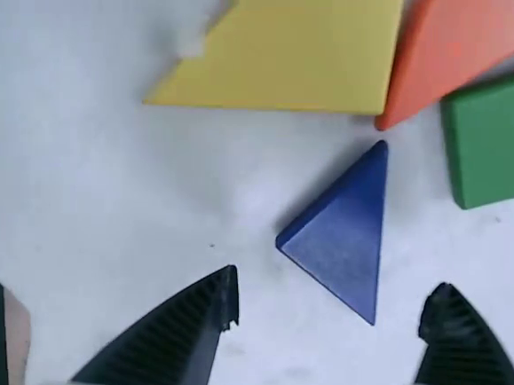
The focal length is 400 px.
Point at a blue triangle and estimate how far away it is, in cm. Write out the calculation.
Position in the image: (341, 235)
Endpoints: (287, 225), (382, 233)
Size in pixels = sqrt((382 - 287)^2 + (233 - 225)^2) = 95 px
Actual size ≈ 3.6 cm
Distance from the camera = focal length * actual size / size in pixels = 400 * 3.6 / 95 = 15.2 cm
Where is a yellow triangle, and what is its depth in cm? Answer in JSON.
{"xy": [292, 53], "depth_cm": 12.2}
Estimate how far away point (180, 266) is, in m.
0.17
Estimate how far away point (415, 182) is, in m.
0.15
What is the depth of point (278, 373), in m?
0.20
